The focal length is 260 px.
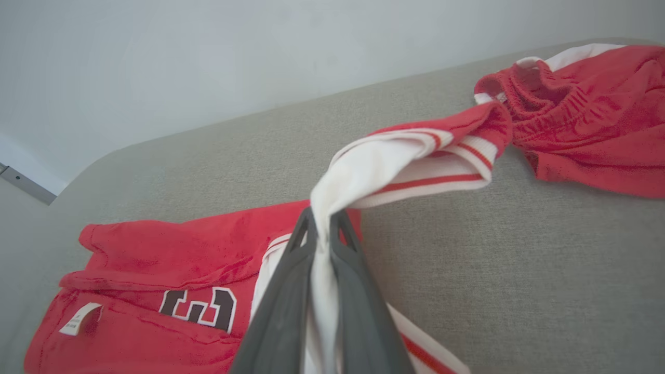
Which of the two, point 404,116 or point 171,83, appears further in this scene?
point 171,83

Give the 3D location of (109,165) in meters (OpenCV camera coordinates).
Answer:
(-0.460, -0.085, 0.517)

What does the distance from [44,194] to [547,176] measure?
1446 millimetres

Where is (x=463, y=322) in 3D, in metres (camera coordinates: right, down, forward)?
(0.081, 0.071, 0.154)

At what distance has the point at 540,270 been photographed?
0.157 meters

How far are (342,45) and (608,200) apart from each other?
0.462m

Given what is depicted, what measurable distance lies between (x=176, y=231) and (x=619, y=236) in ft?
1.161

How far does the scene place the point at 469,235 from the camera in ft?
0.599

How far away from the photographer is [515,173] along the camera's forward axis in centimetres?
20.0

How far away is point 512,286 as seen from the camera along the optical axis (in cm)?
15.7

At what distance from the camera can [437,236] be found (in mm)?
190

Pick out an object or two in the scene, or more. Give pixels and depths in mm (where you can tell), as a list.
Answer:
- garment (363, 171)
- bunched red cloth (587, 114): 165 mm

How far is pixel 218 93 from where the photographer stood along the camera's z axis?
57.8 cm

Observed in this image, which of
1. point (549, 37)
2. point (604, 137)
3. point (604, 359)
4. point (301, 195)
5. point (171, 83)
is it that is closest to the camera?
point (604, 359)

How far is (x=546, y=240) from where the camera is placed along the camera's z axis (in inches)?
6.50

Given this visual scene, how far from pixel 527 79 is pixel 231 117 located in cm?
58.9

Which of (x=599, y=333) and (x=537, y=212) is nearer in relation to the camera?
(x=599, y=333)

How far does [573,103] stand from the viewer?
164mm
